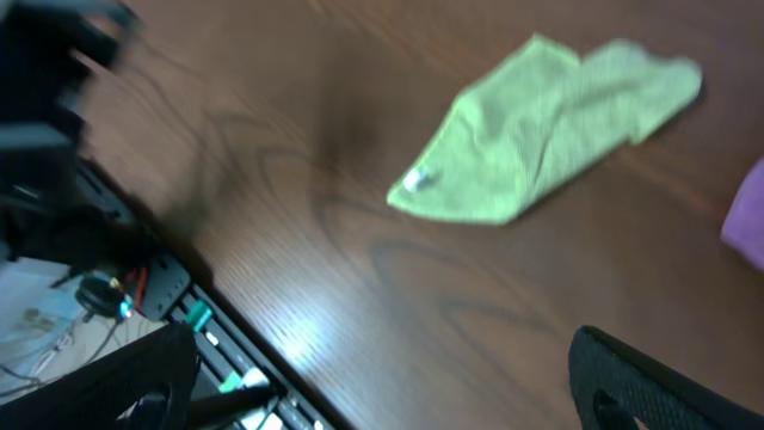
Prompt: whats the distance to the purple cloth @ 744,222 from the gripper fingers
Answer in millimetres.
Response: approximately 408 millimetres

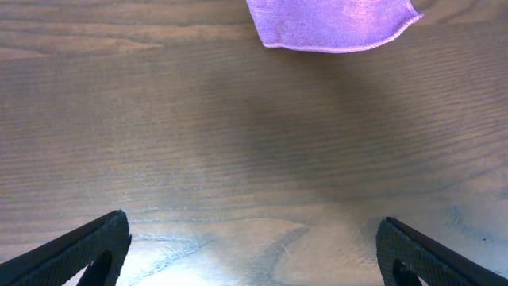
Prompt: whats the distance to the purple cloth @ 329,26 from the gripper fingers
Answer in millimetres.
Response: approximately 213 millimetres

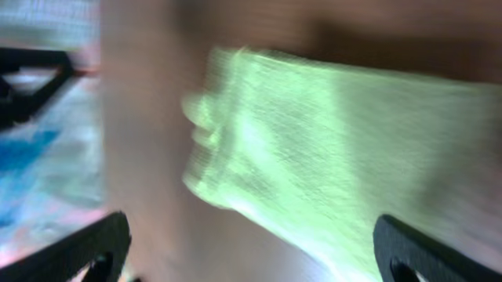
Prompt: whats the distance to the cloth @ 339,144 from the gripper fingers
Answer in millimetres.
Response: approximately 88 millimetres

